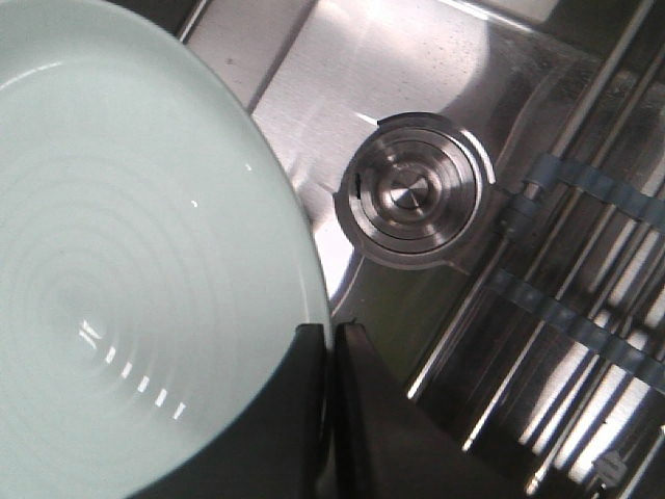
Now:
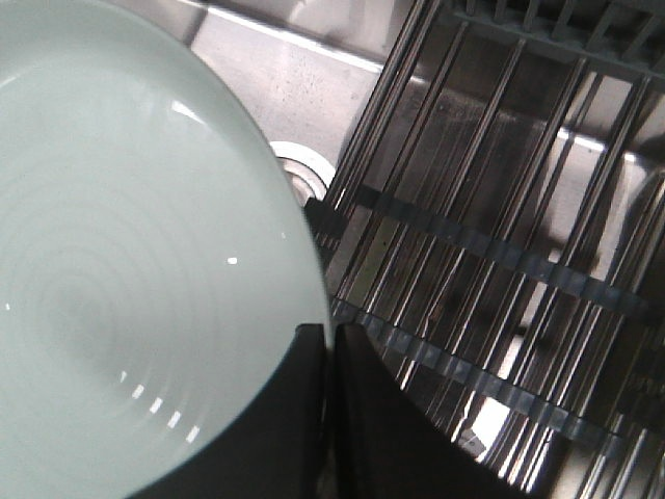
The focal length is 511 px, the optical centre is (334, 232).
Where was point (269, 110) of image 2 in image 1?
[417, 79]
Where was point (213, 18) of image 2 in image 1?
out of view
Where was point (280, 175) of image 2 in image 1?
moved
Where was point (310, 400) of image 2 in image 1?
on the gripper
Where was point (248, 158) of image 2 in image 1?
moved
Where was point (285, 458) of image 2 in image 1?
on the gripper
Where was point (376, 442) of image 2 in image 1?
on the gripper
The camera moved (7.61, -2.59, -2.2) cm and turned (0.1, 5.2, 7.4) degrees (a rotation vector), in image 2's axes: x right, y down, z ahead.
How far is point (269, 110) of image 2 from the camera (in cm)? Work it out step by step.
In image 1: (417, 79)
Lens distortion: small
Corrected for the turn = (417, 79) rotated by (-0.1, -5.2, -7.4) degrees = (350, 75)
Parallax in x = 350 - 269 = 81 px
Pixels from centre = 350 - 334 = 16 px
Depth = (focal length * move right - pixels from centre * move ahead) / parallax = (511 * 7.61 - 16 * (-2.2)) / 81 = (3888.71 - (-35.2)) / 81 = 3923.91 / 81 = 48.4 cm
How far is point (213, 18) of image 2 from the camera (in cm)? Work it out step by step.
In image 1: out of view, so can't triangulate
Depth by eye: about 50.5 cm
